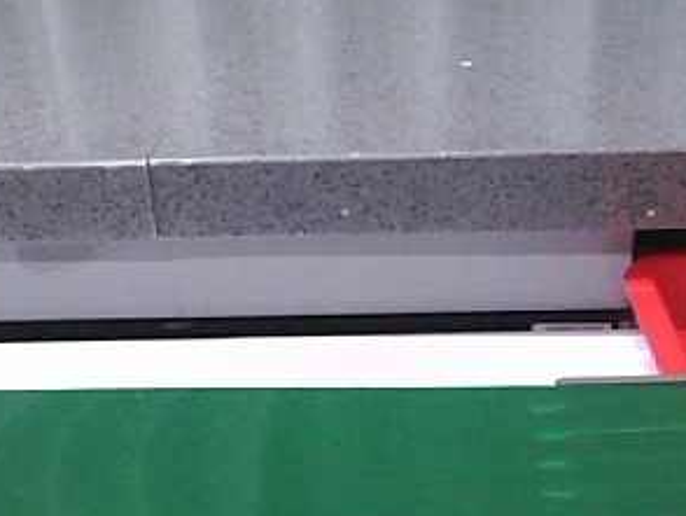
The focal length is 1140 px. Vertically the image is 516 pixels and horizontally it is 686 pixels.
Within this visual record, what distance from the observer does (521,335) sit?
546mm

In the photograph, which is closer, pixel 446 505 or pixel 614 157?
pixel 446 505

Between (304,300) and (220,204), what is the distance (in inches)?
2.76

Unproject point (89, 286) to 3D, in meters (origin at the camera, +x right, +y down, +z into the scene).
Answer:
(-0.127, 0.014, 0.576)

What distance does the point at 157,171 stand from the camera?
1.721 ft

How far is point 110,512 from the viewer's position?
32.1 centimetres

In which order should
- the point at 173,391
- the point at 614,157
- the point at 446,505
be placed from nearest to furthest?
the point at 446,505 → the point at 173,391 → the point at 614,157

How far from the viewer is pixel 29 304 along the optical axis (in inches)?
22.98

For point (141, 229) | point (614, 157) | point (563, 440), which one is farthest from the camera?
point (141, 229)

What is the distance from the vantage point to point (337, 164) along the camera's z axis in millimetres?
514

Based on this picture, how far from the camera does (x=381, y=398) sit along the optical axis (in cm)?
36.9

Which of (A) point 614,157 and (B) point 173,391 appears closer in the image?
(B) point 173,391

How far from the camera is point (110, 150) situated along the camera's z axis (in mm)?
540

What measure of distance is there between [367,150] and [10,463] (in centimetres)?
23.4

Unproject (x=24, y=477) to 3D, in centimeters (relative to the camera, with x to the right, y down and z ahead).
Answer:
(-9.5, 6.6, 34.0)

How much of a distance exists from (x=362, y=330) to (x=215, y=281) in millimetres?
77

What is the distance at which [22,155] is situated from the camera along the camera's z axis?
540 mm

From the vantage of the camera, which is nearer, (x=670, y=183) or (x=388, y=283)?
(x=670, y=183)

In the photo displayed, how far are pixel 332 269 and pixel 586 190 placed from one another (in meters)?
0.129

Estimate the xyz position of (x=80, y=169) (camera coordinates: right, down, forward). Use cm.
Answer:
(-12.0, -4.0, 52.7)

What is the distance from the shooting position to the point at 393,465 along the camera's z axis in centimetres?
33.5

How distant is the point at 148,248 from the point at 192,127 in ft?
0.208

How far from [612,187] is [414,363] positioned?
0.118m
